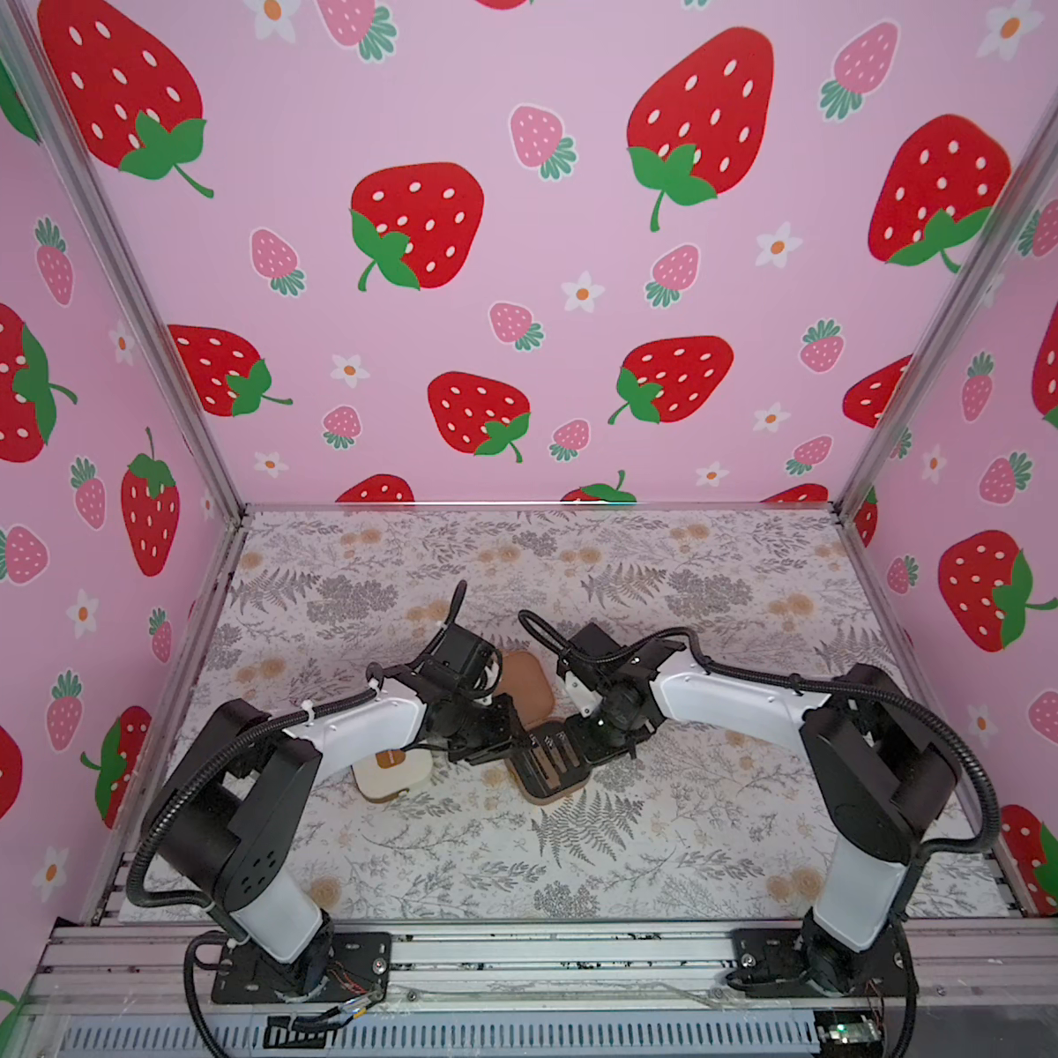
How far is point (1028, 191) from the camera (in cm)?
81.6
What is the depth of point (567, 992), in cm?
74.2
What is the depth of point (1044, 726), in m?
0.811
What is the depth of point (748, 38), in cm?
72.9
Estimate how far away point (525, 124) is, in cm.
79.1
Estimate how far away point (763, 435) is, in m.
1.147
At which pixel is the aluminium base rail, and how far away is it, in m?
(89, 973), 0.760 m
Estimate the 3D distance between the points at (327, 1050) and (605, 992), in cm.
31.5
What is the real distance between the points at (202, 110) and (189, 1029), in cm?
106.6
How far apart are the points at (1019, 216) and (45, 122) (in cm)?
121.0
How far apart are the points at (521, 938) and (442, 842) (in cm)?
15.0
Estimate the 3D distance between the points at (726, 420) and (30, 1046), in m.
1.270
